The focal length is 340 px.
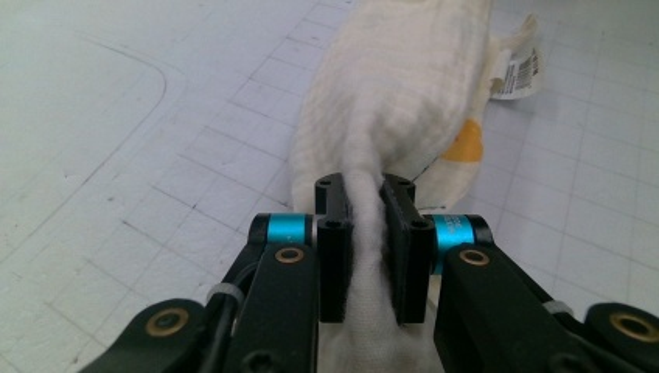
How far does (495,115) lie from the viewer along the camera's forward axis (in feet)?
0.546

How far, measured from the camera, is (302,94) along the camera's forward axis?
180 millimetres

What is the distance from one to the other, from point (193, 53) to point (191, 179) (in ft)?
0.297

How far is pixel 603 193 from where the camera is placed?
14.3 centimetres

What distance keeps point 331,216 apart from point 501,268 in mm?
39

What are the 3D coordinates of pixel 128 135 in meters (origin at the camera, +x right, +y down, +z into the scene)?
(-0.102, -0.026, 0.170)

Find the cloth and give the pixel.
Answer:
(404, 84)

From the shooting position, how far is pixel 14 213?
15.0 centimetres

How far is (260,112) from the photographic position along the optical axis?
0.174 m

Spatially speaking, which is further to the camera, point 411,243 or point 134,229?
point 134,229

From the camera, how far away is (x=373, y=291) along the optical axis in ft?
0.277

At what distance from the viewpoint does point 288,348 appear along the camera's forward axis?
49 mm

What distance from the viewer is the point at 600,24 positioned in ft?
0.652

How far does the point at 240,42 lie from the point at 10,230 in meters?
0.148

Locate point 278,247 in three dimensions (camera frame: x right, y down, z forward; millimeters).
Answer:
(-11, 14, 74)

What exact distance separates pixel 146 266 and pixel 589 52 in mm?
249

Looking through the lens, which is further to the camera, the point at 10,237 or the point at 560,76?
the point at 560,76

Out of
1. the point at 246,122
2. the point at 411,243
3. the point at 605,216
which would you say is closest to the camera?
the point at 411,243
